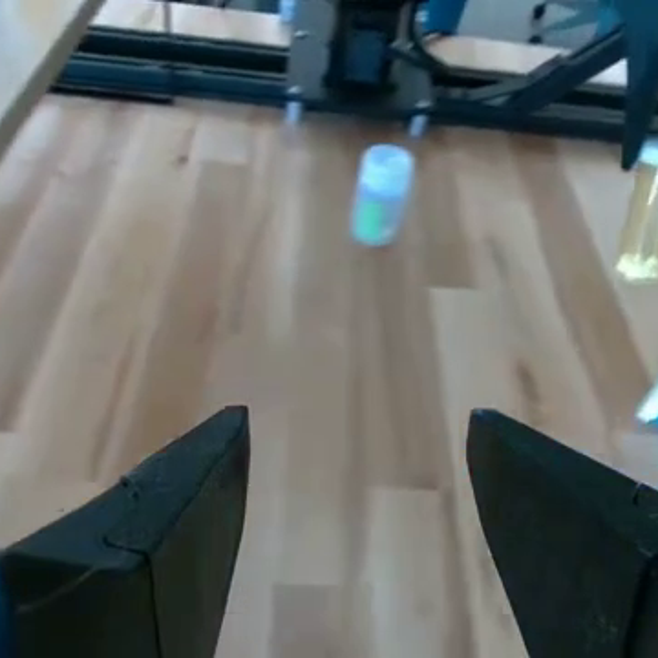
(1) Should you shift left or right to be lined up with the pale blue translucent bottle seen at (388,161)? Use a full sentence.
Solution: To center on the pale blue translucent bottle seen at (388,161), the arm must translate right.
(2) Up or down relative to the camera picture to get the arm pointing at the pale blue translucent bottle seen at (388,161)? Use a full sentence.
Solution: Judging by the wrist camera, the tool tip reaches alignment with the pale blue translucent bottle seen at (388,161) by moving up.
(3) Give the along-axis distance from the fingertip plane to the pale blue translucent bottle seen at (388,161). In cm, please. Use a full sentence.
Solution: Along the tool axis, the pale blue translucent bottle seen at (388,161) sits beyond the tool tip by 28.5 cm.
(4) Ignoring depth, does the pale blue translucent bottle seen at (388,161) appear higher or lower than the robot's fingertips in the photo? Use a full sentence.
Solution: The pale blue translucent bottle seen at (388,161) is higher in the photo.
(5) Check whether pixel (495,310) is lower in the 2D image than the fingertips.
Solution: No.
